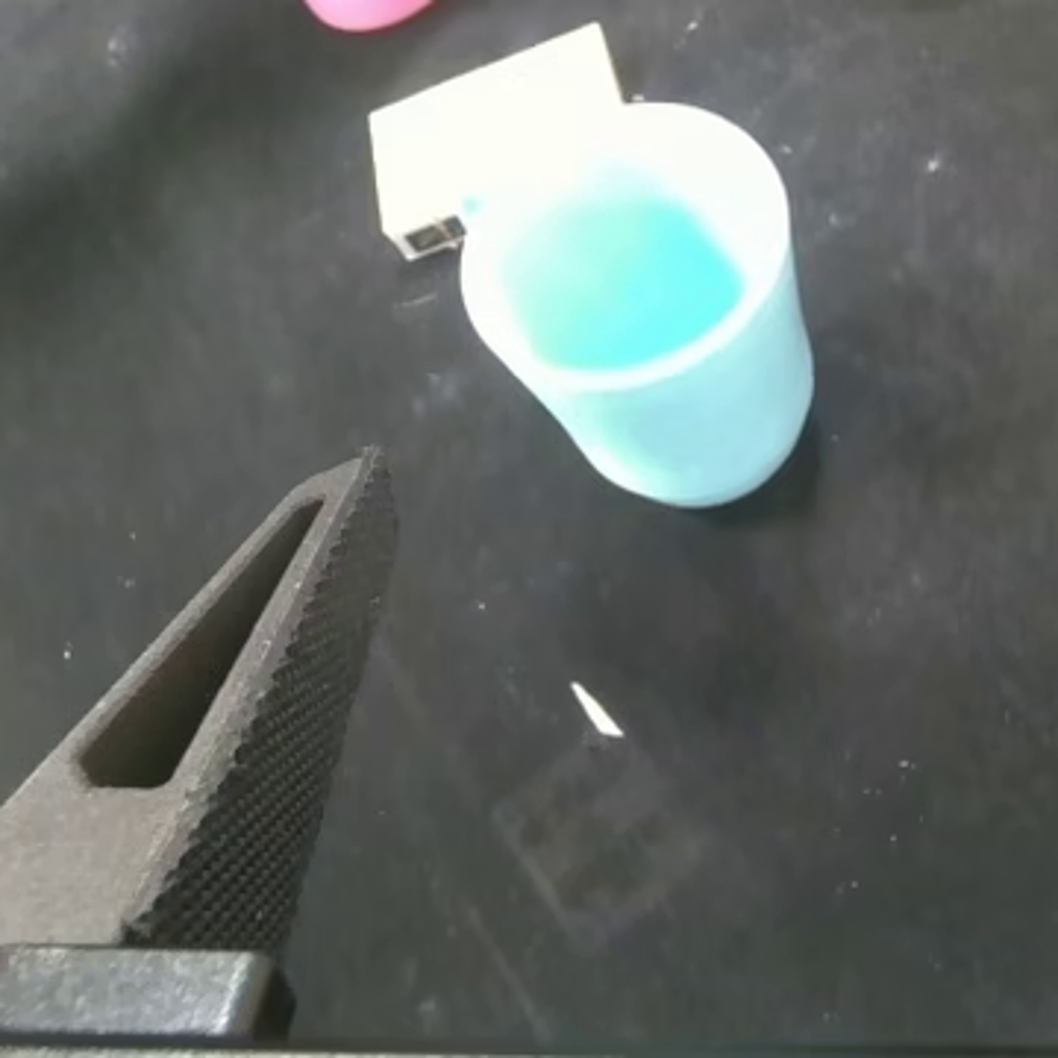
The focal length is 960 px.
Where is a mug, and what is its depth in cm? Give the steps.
Location: (650, 295)
Edge pixels: (556, 167), (795, 446)
Size in the image = sqrt((795 - 556)**2 + (446 - 167)**2) = 367 px
Physical size ~ 10.1 cm
Distance from the camera = focal length * physical size / size in the image = 960 * 10.1 / 367 = 26.4 cm
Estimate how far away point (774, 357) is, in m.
0.23
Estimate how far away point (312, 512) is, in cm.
11.2
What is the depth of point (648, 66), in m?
0.36
